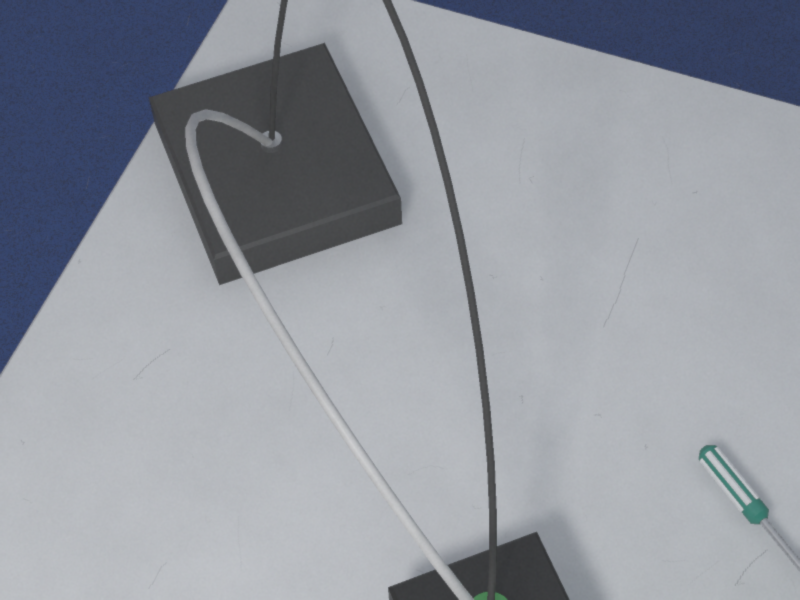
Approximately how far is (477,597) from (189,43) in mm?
1272

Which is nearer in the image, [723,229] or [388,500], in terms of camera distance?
[388,500]

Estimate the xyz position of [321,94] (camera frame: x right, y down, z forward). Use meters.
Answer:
(-0.047, -0.123, 1.012)

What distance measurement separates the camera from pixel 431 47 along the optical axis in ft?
3.508

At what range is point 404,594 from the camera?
32.02 inches

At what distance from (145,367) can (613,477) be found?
26.7cm

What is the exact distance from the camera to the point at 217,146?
992 millimetres

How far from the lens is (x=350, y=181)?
975 millimetres

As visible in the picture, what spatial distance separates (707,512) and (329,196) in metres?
0.278

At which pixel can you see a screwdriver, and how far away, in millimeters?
(742,495), 877 millimeters

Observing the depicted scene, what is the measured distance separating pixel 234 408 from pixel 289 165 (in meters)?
0.151

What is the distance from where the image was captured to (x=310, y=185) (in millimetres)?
975

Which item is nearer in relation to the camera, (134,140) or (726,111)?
(726,111)

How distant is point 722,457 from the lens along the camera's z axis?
0.890 meters

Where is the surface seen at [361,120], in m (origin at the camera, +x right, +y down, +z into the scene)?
(-0.023, -0.107, 1.001)

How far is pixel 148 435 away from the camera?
0.921 meters

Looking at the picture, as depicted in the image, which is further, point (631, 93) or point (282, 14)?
point (631, 93)

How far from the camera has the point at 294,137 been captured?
0.994 m
